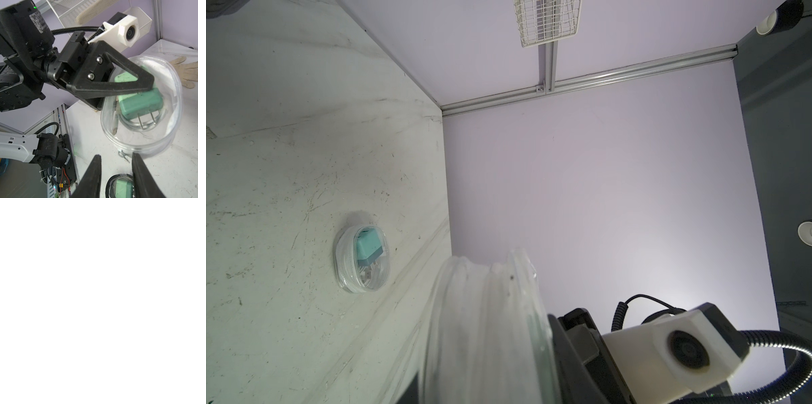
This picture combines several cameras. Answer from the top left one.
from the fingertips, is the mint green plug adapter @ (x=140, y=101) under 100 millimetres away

Yep.

